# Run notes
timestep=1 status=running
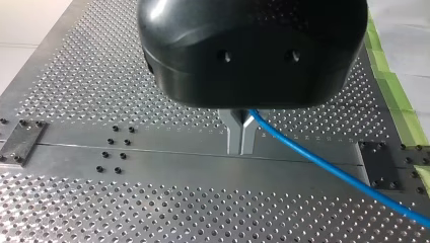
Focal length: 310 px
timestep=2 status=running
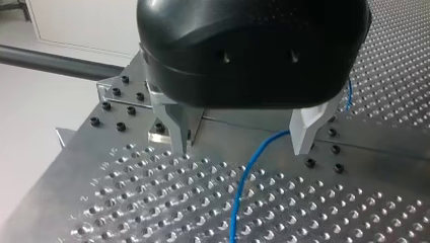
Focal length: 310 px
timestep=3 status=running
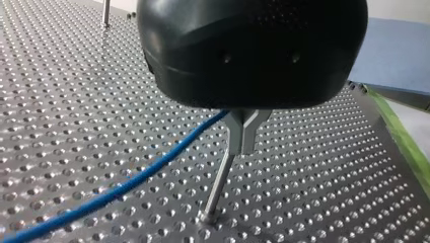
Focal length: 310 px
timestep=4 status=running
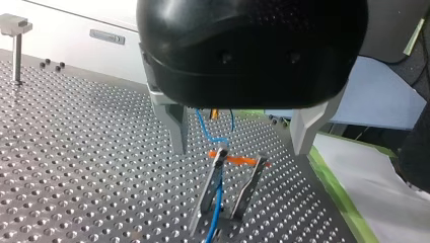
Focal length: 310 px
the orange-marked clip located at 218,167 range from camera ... 0.18 meters.
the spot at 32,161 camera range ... 0.37 meters.
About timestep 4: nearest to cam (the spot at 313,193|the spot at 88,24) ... The spot at 313,193.
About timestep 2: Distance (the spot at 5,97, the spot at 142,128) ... 1.43 meters.
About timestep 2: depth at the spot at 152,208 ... 0.27 meters.
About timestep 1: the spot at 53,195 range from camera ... 0.48 meters.
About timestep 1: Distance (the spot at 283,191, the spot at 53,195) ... 0.36 meters.
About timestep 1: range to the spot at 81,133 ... 0.57 meters.
